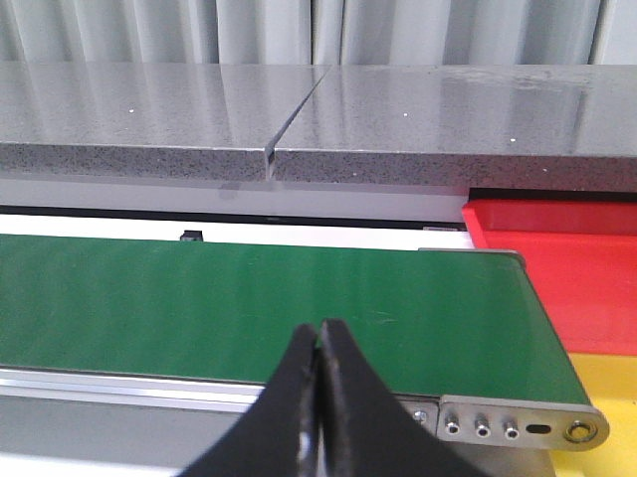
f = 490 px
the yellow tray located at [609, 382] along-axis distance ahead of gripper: 17.7 centimeters
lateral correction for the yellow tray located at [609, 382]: right: 19.2 centimeters
